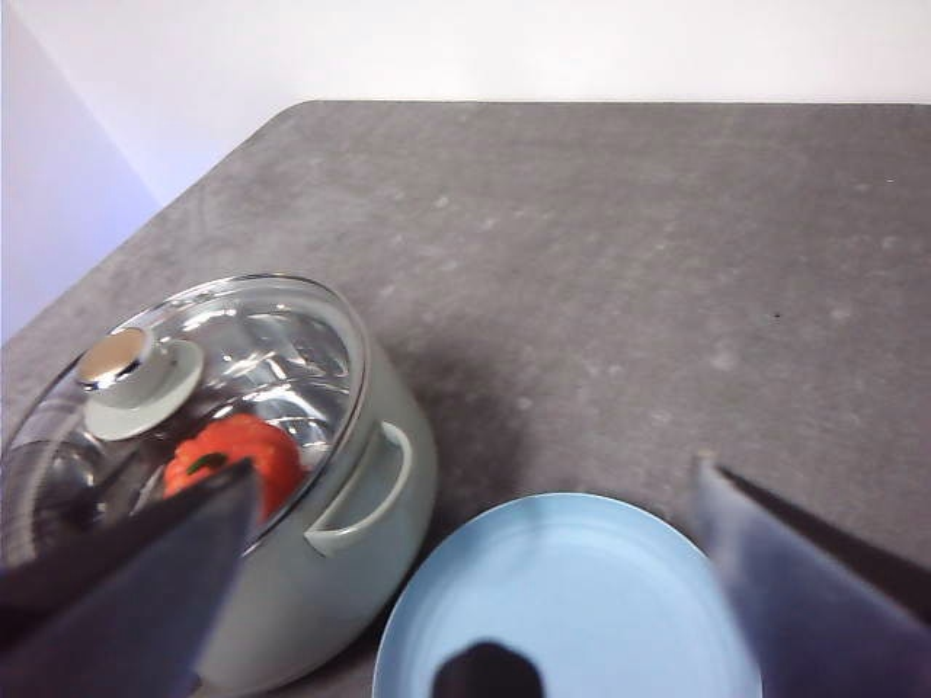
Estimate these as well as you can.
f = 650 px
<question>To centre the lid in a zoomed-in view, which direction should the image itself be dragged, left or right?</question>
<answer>Right</answer>
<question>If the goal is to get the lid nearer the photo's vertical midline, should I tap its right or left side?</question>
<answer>Left</answer>
